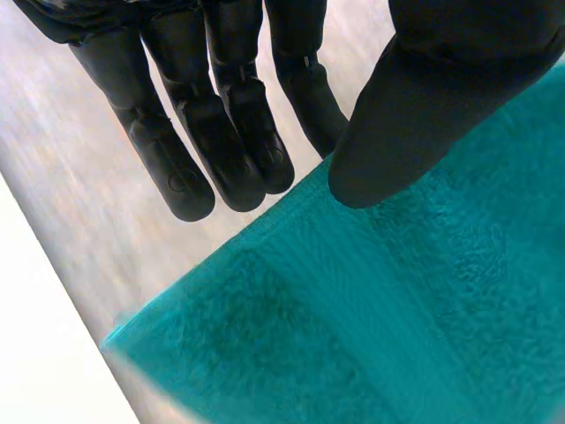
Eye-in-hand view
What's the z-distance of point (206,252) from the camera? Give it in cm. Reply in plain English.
60.4 cm or so.
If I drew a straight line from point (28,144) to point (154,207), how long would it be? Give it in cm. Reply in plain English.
I'd say 25.4 cm.
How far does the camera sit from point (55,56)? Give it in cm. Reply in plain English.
Roughly 62.1 cm from the viewpoint.
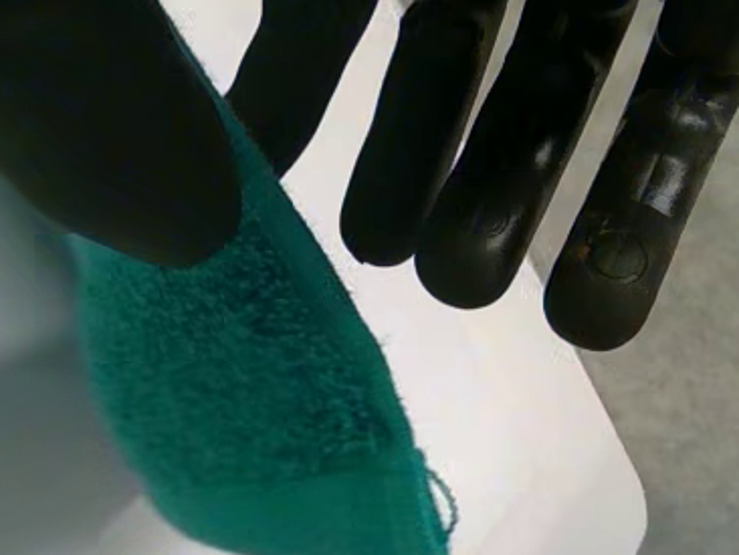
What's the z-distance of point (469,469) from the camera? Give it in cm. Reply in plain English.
57.9 cm or so.
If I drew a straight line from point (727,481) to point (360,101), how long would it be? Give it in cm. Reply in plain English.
I'd say 48.1 cm.
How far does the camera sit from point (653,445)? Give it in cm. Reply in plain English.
Roughly 76.1 cm from the viewpoint.
